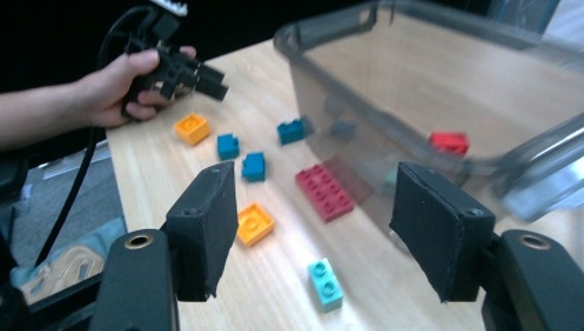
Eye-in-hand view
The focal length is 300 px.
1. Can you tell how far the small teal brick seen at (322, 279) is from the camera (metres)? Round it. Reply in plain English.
Seen from the camera, the small teal brick seen at (322, 279) lies at a depth of 0.22m.
